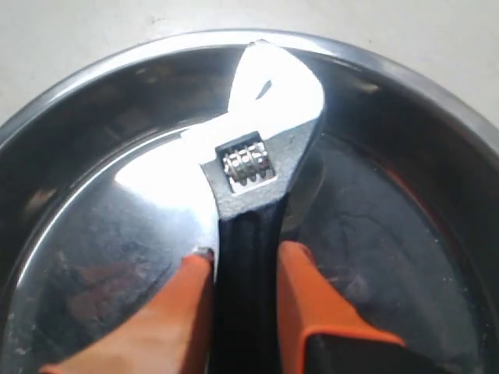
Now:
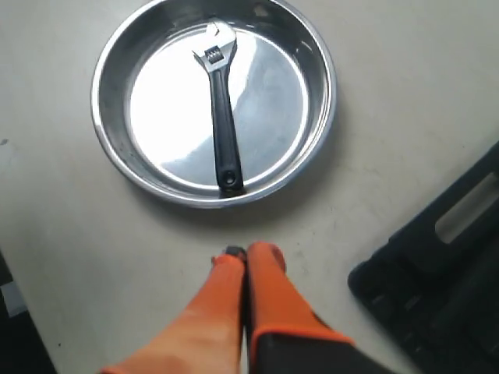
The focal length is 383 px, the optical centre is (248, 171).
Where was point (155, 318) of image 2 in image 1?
out of view
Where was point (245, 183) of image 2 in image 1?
out of view
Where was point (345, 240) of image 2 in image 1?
out of view
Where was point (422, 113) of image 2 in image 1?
out of view
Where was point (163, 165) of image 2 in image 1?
out of view
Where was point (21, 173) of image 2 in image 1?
out of view
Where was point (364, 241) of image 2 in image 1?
out of view
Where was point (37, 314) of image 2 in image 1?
out of view
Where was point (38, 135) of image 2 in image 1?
out of view
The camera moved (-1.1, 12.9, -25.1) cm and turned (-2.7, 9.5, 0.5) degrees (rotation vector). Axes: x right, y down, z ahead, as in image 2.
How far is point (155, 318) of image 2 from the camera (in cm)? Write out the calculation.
Same point in image 1: out of view, so can't triangulate
Depth by eye ~ 35.3 cm
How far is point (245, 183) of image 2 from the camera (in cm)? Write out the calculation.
Same point in image 1: out of view, so can't triangulate
Depth by eye ~ 37.0 cm
